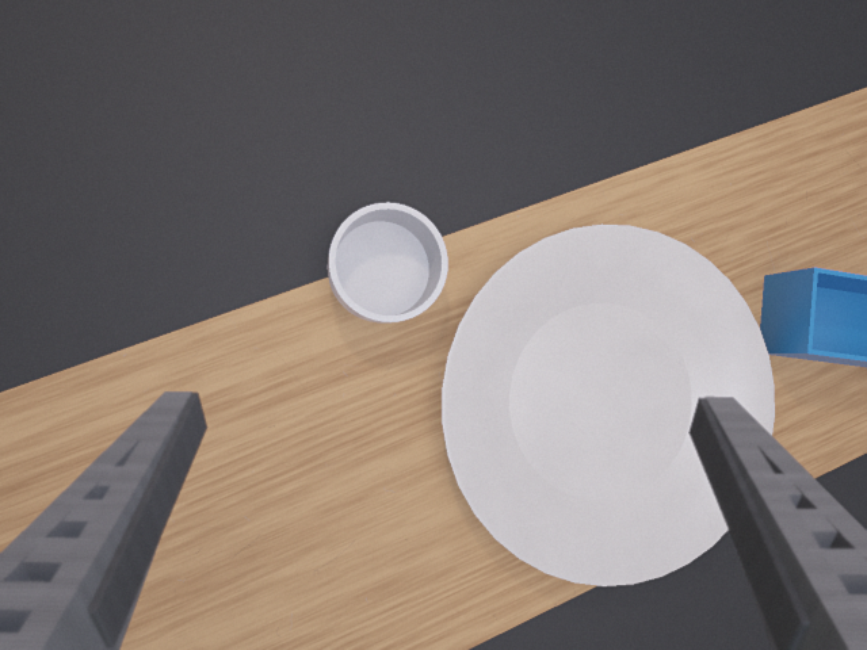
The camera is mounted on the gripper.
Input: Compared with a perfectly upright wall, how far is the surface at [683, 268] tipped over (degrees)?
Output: approximately 65 degrees
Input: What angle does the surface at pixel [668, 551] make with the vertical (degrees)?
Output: approximately 65 degrees
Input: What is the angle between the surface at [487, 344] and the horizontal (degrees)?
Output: approximately 25 degrees
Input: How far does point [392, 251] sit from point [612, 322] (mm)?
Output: approximately 143 mm
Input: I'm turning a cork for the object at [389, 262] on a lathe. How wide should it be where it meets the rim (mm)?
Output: approximately 57 mm
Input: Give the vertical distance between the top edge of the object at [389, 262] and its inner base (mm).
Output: approximately 31 mm
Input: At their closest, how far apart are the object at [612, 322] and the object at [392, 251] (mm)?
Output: approximately 20 mm
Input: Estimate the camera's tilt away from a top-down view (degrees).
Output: approximately 12 degrees
